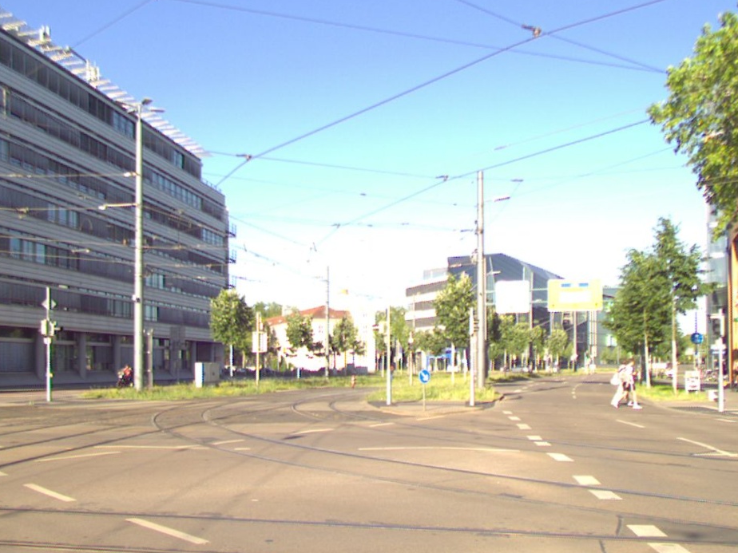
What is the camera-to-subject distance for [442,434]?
2064 centimetres

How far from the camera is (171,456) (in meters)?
15.1

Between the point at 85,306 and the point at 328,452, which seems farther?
the point at 85,306

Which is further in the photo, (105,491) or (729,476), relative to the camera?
(729,476)

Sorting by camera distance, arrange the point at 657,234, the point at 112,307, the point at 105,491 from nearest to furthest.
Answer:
the point at 105,491 → the point at 657,234 → the point at 112,307

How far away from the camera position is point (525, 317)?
196 ft

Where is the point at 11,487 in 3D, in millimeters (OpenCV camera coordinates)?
(-5073, 2895, 10768)

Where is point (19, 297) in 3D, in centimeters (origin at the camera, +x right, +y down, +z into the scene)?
(-2509, 141, 5574)

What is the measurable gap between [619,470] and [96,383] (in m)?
60.8

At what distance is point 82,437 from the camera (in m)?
19.5

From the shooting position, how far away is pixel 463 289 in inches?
1798

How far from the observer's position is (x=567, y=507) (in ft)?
30.6

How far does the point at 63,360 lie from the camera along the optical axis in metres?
63.3

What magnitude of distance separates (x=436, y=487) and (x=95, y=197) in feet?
202

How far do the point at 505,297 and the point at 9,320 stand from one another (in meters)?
35.9

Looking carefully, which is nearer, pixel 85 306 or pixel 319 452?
pixel 319 452

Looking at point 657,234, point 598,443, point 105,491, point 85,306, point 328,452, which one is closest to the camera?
point 105,491

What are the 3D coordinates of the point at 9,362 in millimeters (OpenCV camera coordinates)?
(-26037, 6014, 55691)

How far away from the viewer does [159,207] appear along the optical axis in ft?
259

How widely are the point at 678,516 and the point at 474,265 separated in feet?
89.6

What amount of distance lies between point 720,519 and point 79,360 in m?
62.2

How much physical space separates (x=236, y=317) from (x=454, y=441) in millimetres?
30531

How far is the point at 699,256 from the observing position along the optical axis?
3536cm
